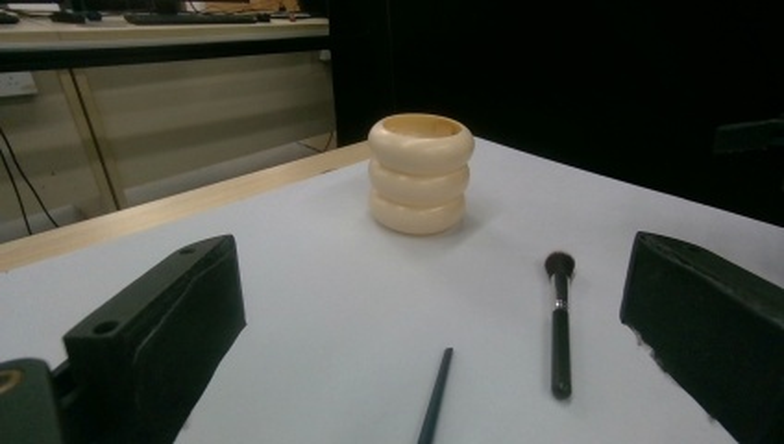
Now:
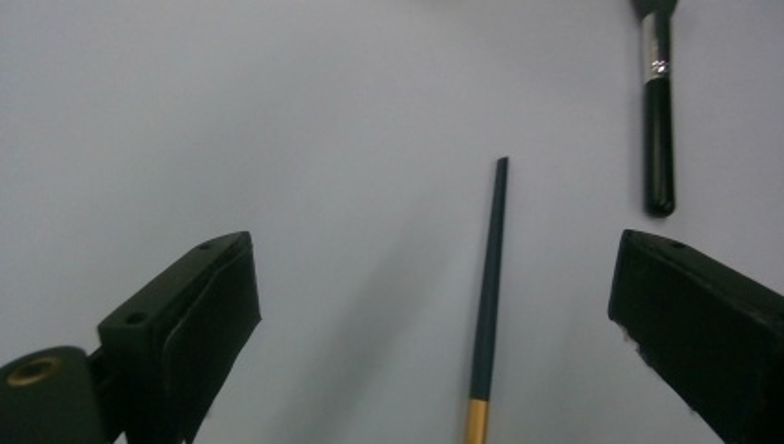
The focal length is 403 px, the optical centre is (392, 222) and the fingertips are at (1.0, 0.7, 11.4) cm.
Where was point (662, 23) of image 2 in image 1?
[561, 279]
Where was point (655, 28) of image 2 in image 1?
[556, 282]
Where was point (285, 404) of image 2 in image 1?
out of view
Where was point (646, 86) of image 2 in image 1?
[551, 314]
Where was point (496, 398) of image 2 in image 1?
out of view
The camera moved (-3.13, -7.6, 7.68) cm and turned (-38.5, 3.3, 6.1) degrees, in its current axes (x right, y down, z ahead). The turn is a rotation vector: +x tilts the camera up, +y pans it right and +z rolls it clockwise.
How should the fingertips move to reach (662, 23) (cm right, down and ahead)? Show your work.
In image 1: (561, 279)
Lens distortion: small
Corrected for the turn = (561, 279) rotated by (38.5, -3.3, -6.1) degrees = (548, -34)
Shift in x = 548 - 662 = -114 px
Pixels from centre = 548 - 392 = 156 px
Depth = (focal length * move right - pixels from centre * move ahead) / shift = (403 * (-3.13) - 156 * 7.68) / (-114) = (-1261.39 - 1198.08) / (-114) = -2459.47 / (-114) = 21.6 cm
Right of the camera ~ 14.7 cm
Down from the camera ~ -10.8 cm
From the fingertips = (right, down, depth) - fingertips = (14.7, -10.8, 21.6) - (1.0, 0.7, 11.4) = (13.7, -11.5, 10.2) cm
Is that point where the fingertips would close? no
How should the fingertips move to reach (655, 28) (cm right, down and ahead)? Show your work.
In image 1: (556, 282)
Lens distortion: small
Corrected for the turn = (556, 282) rotated by (38.5, -3.3, -6.1) degrees = (542, -29)
Shift in x = 542 - 655 = -113 px
Pixels from centre = 542 - 392 = 150 px
Depth = (focal length * move right - pixels from centre * move ahead) / shift = (403 * (-3.13) - 150 * 7.68) / (-113) = (-1261.39 - 1152) / (-113) = -2413.39 / (-113) = 21.4 cm
Right of the camera ~ 14.2 cm
Down from the camera ~ -10.4 cm
From the fingertips = (right, down, depth) - fingertips = (14.2, -10.4, 21.4) - (1.0, 0.7, 11.4) = (13.2, -11.1, 10.0) cm
Is that point where the fingertips would close? no
